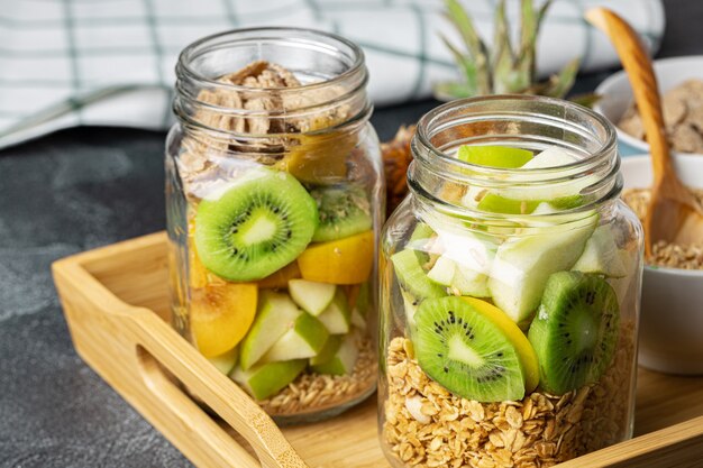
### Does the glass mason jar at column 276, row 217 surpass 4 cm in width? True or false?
True

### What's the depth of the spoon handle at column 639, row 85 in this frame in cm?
75 cm

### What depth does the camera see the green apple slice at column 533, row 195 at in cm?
57 cm

